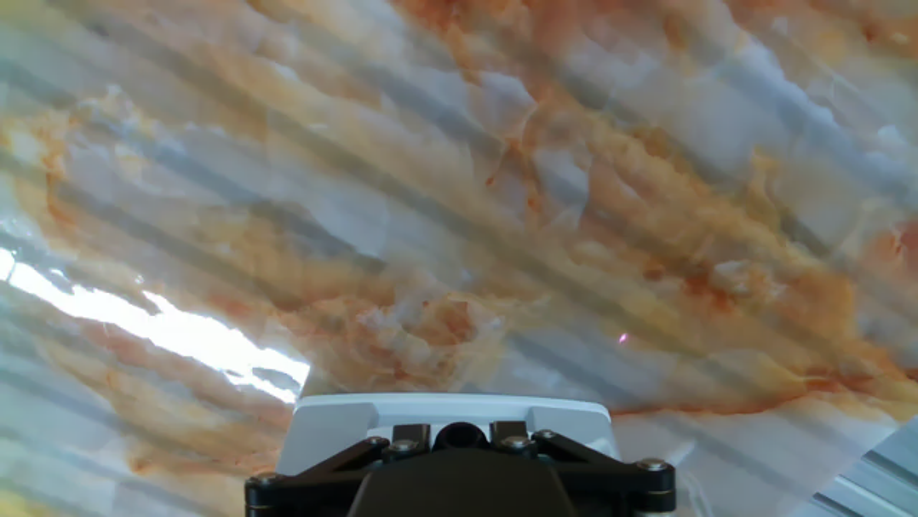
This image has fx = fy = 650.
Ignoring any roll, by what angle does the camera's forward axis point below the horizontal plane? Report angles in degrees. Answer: 62
